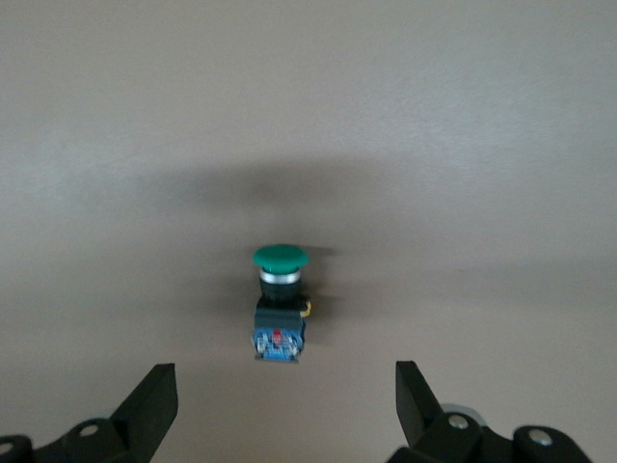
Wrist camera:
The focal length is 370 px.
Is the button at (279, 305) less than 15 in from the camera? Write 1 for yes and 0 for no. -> 1
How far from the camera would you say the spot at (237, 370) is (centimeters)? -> 31.6 cm
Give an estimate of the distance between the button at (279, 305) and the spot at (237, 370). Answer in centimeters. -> 8.7 cm
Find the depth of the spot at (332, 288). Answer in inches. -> 11.4 in
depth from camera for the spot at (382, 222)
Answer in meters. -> 0.273 m
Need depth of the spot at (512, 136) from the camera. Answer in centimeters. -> 24.9 cm
